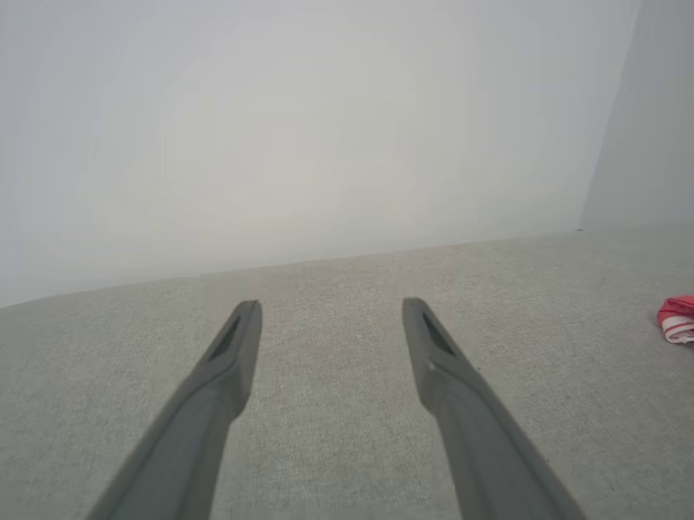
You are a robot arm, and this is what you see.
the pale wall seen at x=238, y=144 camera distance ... 50.7 centimeters
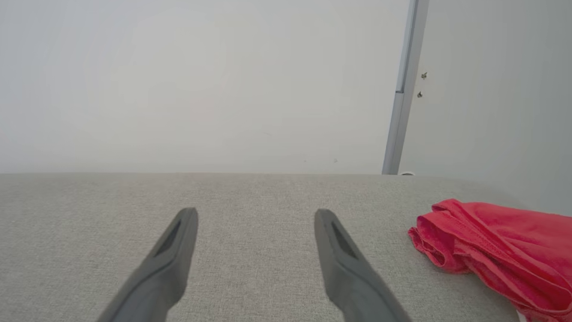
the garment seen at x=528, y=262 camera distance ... 24.7 centimeters
